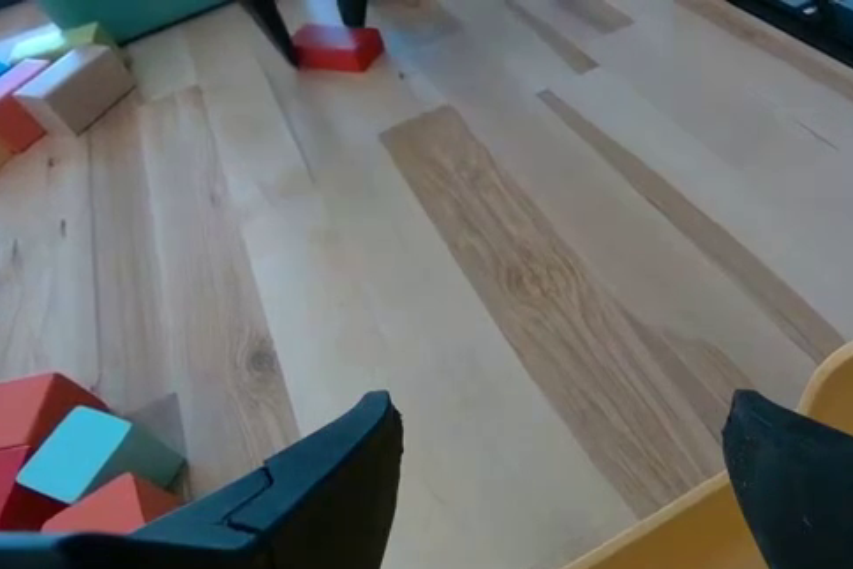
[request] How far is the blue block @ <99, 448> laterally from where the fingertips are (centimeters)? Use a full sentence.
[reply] Seen from the wrist camera, the blue block @ <99, 448> is offset from the fingertips by 15.0 cm to the left.
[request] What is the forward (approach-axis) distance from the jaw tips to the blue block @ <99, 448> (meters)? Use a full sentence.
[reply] Along the tool axis, the blue block @ <99, 448> sits beyond the tool tip by 0.069 m.
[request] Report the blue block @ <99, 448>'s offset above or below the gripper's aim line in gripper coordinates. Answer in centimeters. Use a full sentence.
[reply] In the tool frame, the vertical correction needed to align with the blue block @ <99, 448> is 5.1 cm down.
